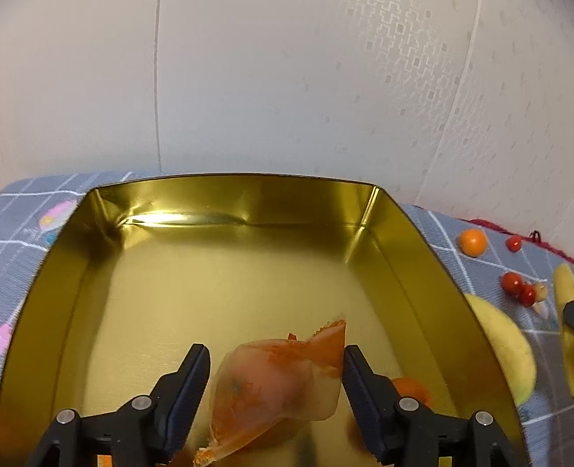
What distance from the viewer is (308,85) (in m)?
0.305

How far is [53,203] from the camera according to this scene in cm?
25.2

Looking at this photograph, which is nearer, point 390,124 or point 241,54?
point 241,54

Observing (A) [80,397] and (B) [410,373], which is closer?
(A) [80,397]

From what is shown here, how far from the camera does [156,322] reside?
0.162 metres

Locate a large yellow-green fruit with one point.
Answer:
(507, 349)

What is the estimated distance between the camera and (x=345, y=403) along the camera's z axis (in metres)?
0.139

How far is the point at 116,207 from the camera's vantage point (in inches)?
8.48

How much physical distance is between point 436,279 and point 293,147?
9.92 inches

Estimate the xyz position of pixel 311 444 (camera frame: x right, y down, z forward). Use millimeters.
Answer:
(15, 114, 117)

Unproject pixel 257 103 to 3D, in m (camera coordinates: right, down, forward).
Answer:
(-0.035, -0.168, 0.321)

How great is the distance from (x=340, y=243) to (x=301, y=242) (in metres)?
0.039

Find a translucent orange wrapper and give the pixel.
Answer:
(276, 380)

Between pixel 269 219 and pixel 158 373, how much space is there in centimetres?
16.8

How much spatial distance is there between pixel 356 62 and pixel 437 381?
342 millimetres

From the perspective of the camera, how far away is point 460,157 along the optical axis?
34.1cm

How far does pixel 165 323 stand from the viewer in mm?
163

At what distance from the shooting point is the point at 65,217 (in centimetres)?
23.5

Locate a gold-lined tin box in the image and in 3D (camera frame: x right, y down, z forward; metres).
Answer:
(67, 278), at (-0.161, 0.026, 0.151)

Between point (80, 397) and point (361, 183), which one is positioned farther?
point (361, 183)
